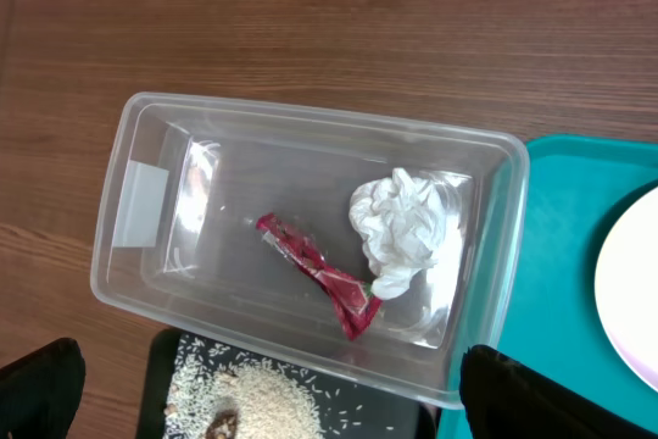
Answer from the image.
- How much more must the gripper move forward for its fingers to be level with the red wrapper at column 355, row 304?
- About 213 mm along the axis.
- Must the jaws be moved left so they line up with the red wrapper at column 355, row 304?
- no
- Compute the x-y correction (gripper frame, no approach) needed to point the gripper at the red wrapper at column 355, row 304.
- You'd move 72 mm right and 150 mm down.
